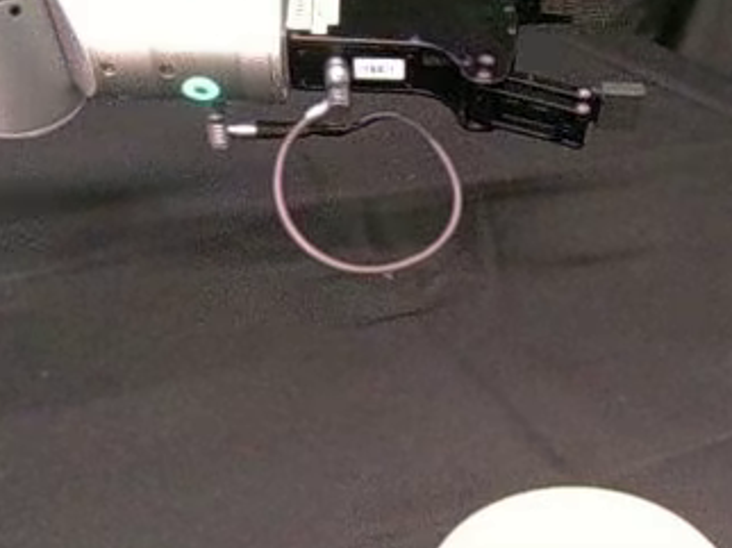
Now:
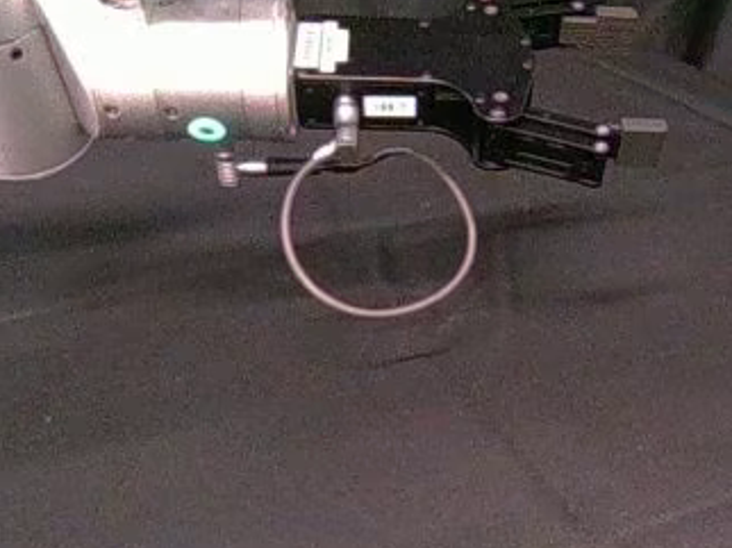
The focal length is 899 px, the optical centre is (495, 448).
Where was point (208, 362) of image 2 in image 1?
[200, 321]
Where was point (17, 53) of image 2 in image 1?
[15, 9]
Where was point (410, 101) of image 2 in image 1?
[398, 63]
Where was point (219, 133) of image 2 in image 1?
[212, 92]
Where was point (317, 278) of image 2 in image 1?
[307, 237]
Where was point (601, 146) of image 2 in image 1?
[582, 108]
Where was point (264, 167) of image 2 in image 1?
[255, 129]
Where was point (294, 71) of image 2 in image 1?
[287, 32]
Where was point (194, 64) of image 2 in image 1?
[191, 24]
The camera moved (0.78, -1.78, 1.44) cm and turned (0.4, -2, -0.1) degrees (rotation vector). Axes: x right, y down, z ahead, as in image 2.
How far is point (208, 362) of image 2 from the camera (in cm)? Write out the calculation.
Same point in image 1: (200, 321)
Lens distortion: small
Without the rotation = (200, 321) rotated by (-0.4, 2, 0.1) degrees = (235, 328)
Disparity in y = 328 − 362 = -34 px
Pixels from centre = 328 − 448 = -120 px
Depth = (focal length × move down − pixels from centre × move ahead) ÷ disparity = (899 × (-1.78) − (-120) × 1.44) ÷ (-34) = (-1600.22 − (-172.8)) ÷ (-34) = -1427.42 ÷ (-34) = 42.0 cm
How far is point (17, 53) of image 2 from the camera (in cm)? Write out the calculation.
Same point in image 1: (15, 9)
Lens distortion: small
Without the rotation = (15, 9) rotated by (-0.4, 2, 0.1) degrees = (57, 24)
Disparity in x = 57 − 17 = 40 px
Pixels from centre = 57 − 495 = -438 px
Depth = (focal length × move right − pixels from centre × move ahead) ÷ disparity = (899 × 0.78 − (-438) × 1.44) ÷ 40 = (701.22 − (-630.72)) ÷ 40 = 1331.94 ÷ 40 = 33.3 cm
